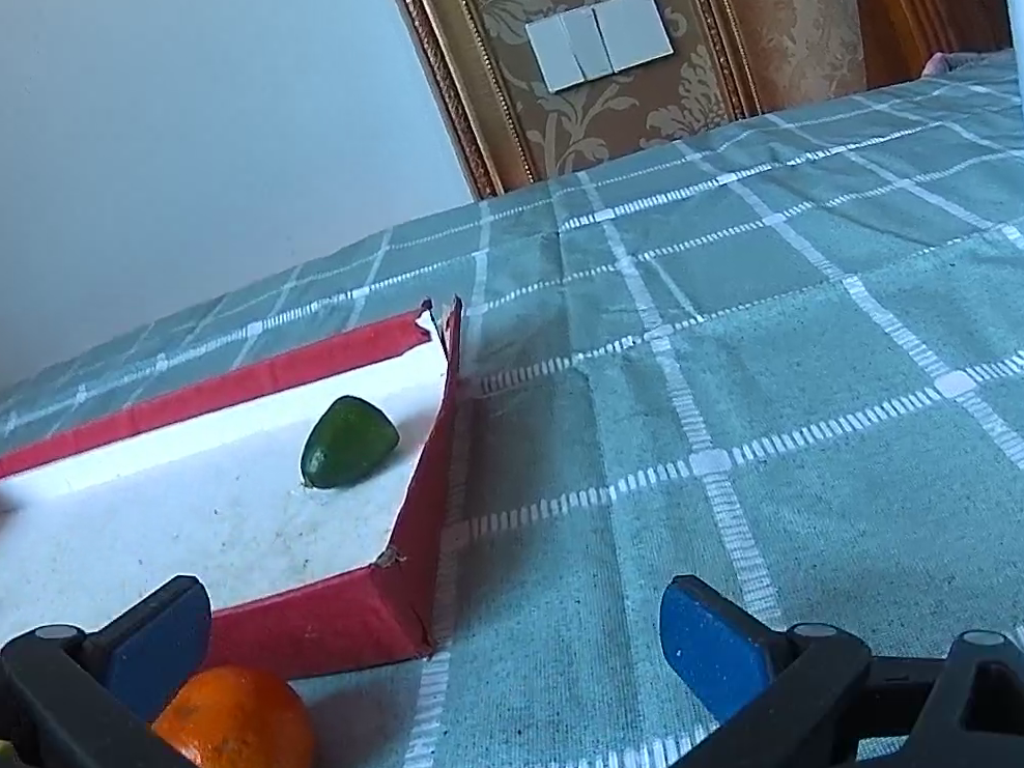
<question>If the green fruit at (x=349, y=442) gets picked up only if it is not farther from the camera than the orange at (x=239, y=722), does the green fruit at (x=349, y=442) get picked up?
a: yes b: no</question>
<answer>b: no</answer>
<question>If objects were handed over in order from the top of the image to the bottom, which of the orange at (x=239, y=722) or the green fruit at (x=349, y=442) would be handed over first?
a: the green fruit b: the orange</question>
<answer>a: the green fruit</answer>
